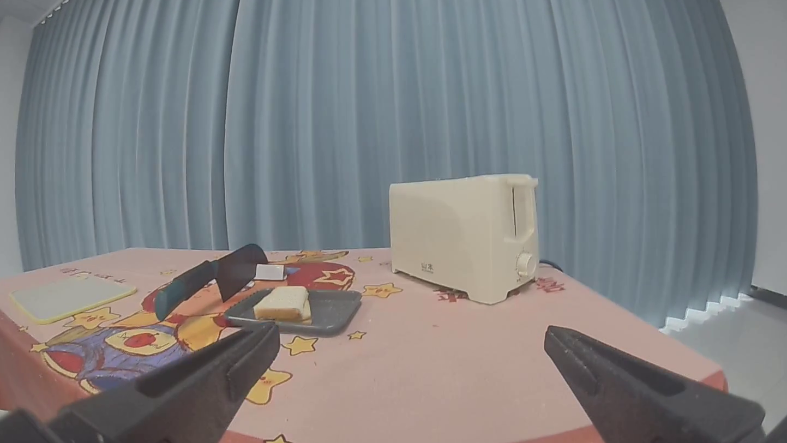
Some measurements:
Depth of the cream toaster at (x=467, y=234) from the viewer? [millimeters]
350 millimeters

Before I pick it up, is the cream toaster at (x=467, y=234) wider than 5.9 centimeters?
Yes

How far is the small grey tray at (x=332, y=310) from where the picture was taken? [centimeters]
32.7 centimeters

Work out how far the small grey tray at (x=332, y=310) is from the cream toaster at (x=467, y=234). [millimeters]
192 millimeters

